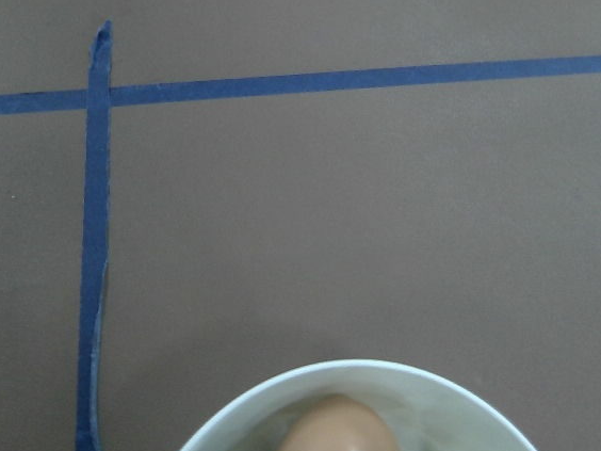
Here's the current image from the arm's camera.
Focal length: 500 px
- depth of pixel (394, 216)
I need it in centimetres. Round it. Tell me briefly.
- The camera sees pixel (394, 216) at a depth of 21 centimetres.
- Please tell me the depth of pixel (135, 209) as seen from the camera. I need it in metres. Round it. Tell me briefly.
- In camera coordinates, pixel (135, 209) has a depth of 0.20 metres.
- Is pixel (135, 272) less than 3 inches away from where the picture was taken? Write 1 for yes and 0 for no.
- 0
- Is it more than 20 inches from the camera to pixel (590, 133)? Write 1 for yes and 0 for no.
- 0
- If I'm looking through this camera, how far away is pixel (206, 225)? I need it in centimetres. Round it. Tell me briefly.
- Pixel (206, 225) lies at roughly 20 centimetres from the camera.
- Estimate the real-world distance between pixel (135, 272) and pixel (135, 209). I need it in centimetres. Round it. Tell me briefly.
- The distance separating pixel (135, 272) and pixel (135, 209) is roughly 3 centimetres.
